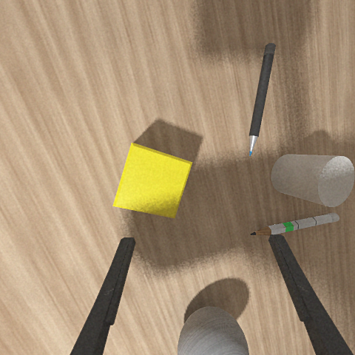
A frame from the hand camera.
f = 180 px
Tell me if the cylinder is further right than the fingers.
Yes.
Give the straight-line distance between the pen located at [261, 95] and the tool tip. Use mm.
123
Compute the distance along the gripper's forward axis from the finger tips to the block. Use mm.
20
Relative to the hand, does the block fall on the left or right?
left
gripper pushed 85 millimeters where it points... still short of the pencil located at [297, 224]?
No.
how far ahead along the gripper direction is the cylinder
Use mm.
44
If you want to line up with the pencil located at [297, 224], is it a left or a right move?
right
